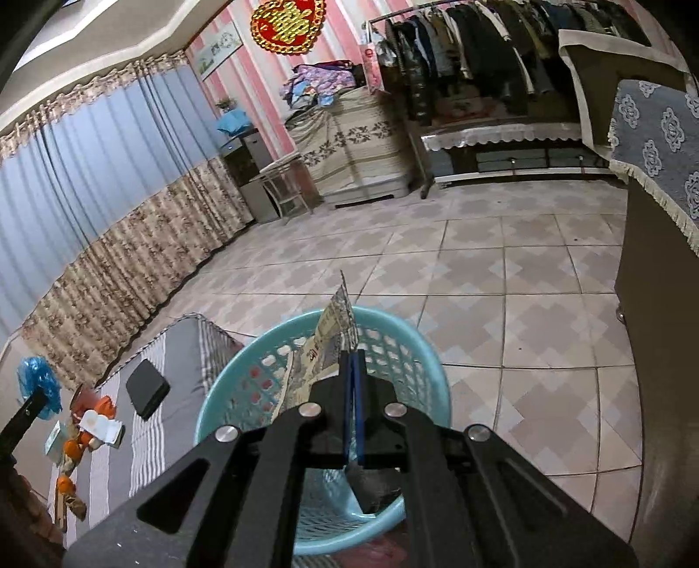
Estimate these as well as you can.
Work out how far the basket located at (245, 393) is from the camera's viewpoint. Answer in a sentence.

Along the camera's viewing axis, the basket located at (245, 393) is 29 cm out.

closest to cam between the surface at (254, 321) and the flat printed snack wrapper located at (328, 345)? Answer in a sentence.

When the surface at (254, 321) and the flat printed snack wrapper located at (328, 345) are compared by distance to the camera, the closer is the flat printed snack wrapper located at (328, 345).

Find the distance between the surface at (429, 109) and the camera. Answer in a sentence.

In this image, the depth of the surface at (429, 109) is roughly 131 cm.

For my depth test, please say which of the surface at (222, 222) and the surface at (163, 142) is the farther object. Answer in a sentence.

Ranking the surface at (222, 222) and the surface at (163, 142) by depth, the farther comes out as the surface at (222, 222).

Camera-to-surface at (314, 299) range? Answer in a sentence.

The camera is separated from the surface at (314, 299) by 128 cm.

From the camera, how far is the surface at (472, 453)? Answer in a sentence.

From the lens, the surface at (472, 453) is about 6 cm away.

